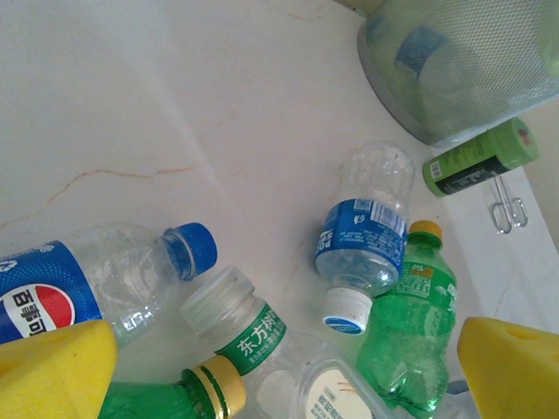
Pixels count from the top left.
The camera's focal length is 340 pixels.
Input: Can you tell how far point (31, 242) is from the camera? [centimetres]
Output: 17.8 cm.
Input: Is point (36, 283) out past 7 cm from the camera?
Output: Yes.
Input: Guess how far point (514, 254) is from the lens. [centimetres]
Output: 47.9 cm.
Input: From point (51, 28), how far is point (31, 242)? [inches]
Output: 5.8 in.
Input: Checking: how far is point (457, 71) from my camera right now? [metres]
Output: 0.355 m.
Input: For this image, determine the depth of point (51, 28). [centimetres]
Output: 22.5 cm.
